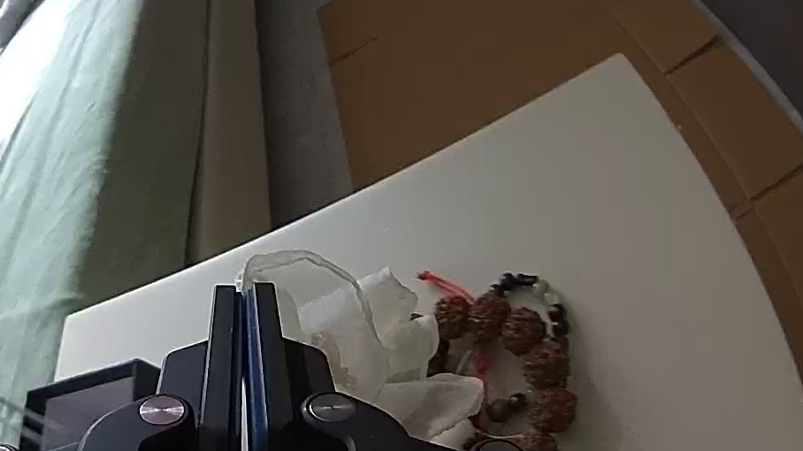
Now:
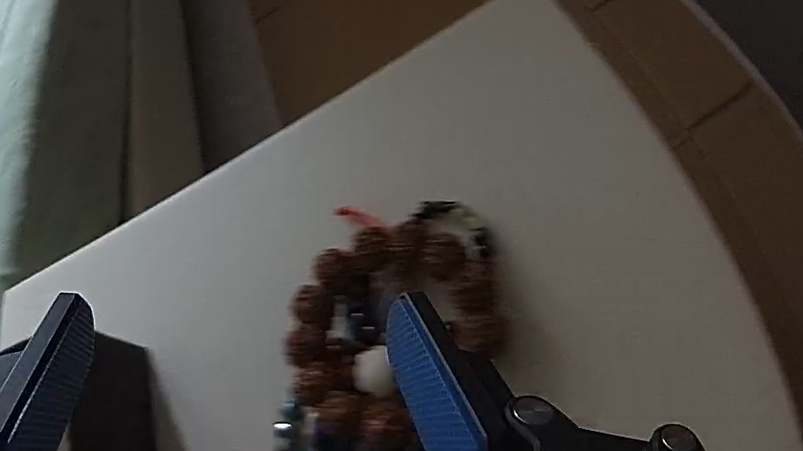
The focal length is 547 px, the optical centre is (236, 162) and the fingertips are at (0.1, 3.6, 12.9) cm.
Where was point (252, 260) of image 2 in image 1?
[329, 314]
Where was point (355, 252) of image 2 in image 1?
[436, 319]
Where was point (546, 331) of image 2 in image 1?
[611, 409]
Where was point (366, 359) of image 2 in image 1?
[437, 424]
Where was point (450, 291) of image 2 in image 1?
[525, 365]
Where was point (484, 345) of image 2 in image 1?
[552, 420]
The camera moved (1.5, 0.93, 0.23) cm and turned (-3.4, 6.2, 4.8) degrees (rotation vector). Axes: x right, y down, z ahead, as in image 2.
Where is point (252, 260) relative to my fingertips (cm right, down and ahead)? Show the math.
Same point in image 1: (329, 314)
Lens distortion: too large to triangulate
Depth: about 27.4 cm
Right of the camera = (x - centre x) * depth / focal length = (252 - 236) * 27.4 / 547 = 0.8 cm
Down from the camera = (y - centre y) * depth / focal length = (260 - 162) * 27.4 / 547 = 4.9 cm
Offset = (right, down, depth) - fingertips = (0.8, 4.9, 27.4) - (0.1, 3.6, 12.9) = (0.7, 1.3, 14.5) cm
Between the fingers? no
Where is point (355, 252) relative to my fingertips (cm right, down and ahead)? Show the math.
Same point in image 1: (436, 319)
Lens distortion: too large to triangulate
Depth: about 21.5 cm
Right of the camera = (x - centre x) * depth / focal length = (355 - 236) * 21.5 / 547 = 4.7 cm
Down from the camera = (y - centre y) * depth / focal length = (252 - 162) * 21.5 / 547 = 3.5 cm
Offset = (right, down, depth) - fingertips = (4.7, 3.5, 21.5) - (0.1, 3.6, 12.9) = (4.6, -0.1, 8.6) cm
Between the fingers? no
